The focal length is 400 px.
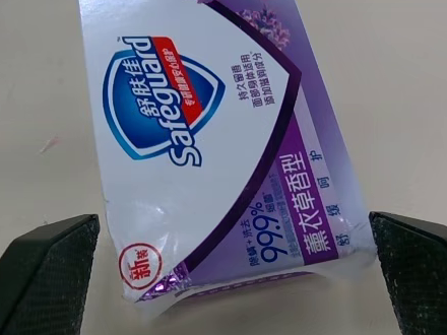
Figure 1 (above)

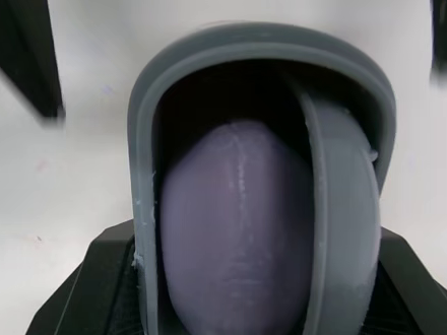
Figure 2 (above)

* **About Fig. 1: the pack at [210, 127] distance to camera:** 10 centimeters
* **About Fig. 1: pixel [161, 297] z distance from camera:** 8 centimeters
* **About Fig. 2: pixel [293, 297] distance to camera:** 6 centimeters
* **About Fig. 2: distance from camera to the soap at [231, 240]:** 6 centimeters
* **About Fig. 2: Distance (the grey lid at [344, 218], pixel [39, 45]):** 6 centimeters
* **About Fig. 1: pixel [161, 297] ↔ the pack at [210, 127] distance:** 4 centimeters
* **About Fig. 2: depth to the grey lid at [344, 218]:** 6 centimeters
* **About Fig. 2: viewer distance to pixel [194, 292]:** 6 centimeters
